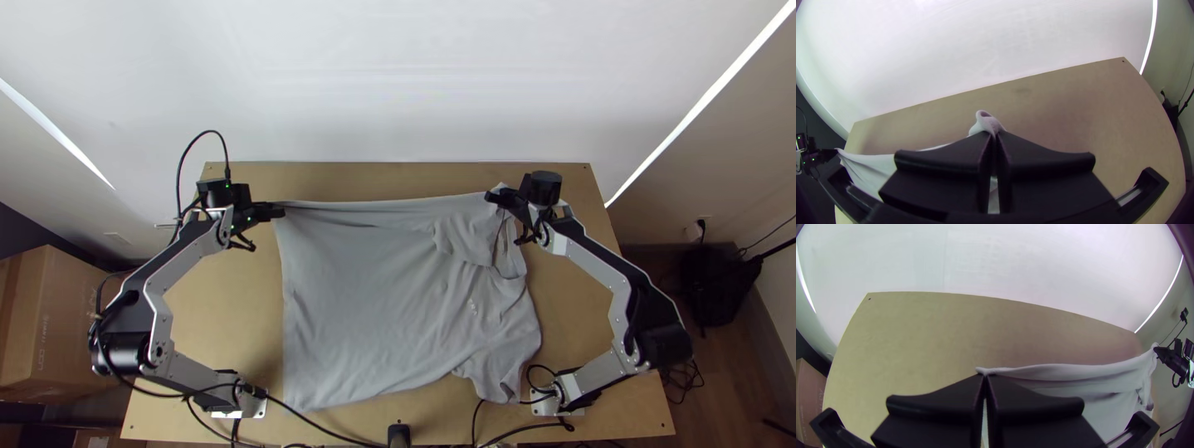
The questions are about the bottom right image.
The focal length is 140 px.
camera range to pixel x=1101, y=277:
11 inches
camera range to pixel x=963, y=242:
9 inches
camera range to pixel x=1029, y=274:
12 inches
